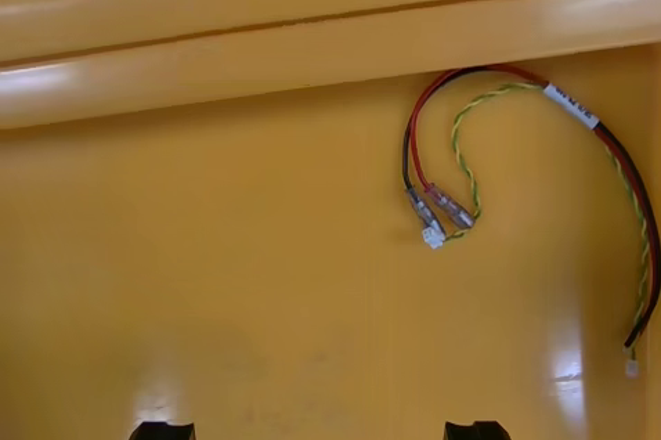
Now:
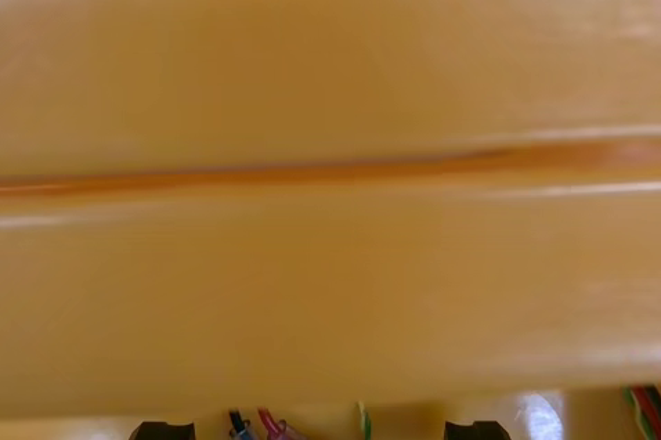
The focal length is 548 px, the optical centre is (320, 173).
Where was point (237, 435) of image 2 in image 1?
[408, 190]
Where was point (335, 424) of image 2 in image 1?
[458, 184]
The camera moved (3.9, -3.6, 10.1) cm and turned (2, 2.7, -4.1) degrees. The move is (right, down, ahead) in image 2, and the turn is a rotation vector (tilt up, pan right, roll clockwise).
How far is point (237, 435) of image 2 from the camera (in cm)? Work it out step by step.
Same point in image 1: (408, 190)
Lens distortion: small
Corrected for the turn = (408, 190) rotated by (-2, -2.7, 4.1) degrees = (380, 214)
Shift in y = 214 - 435 = -221 px
Pixels from centre = 214 - 173 = 41 px
Depth = (focal length * move down - pixels from centre * move ahead) / shift = (548 * (-3.6) - 41 * 10.1) / (-221) = (-1972.8 - 414.1) / (-221) = -2386.9 / (-221) = 10.8 cm
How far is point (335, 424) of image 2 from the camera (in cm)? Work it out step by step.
Same point in image 1: (458, 184)
Lens distortion: small
Corrected for the turn = (458, 184) rotated by (-2, -2.7, 4.1) degrees = (429, 212)
Shift in y = 212 - 424 = -212 px
Pixels from centre = 212 - 173 = 39 px
Depth = (focal length * move down - pixels from centre * move ahead) / shift = (548 * (-3.6) - 39 * 10.1) / (-212) = (-1972.8 - 393.9) / (-212) = -2366.7 / (-212) = 11.2 cm
